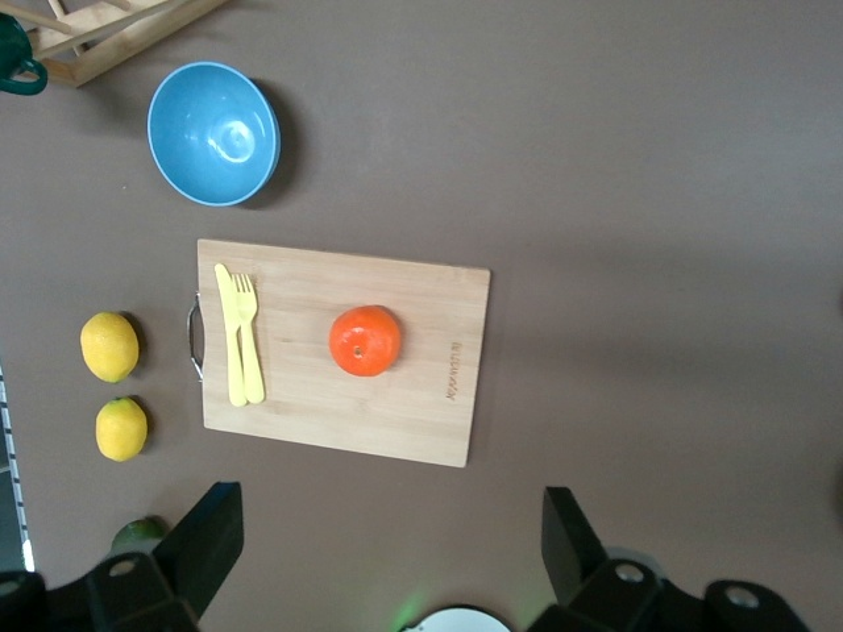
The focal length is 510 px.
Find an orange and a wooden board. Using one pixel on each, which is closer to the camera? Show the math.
Orange: pixel (364, 341), depth ≈ 52.2 cm
Wooden board: pixel (411, 414), depth ≈ 60.1 cm
Compare the depths: 52.2 < 60.1
Answer: orange
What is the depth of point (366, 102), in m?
0.524
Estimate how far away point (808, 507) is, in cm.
58.1
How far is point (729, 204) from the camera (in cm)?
50.8
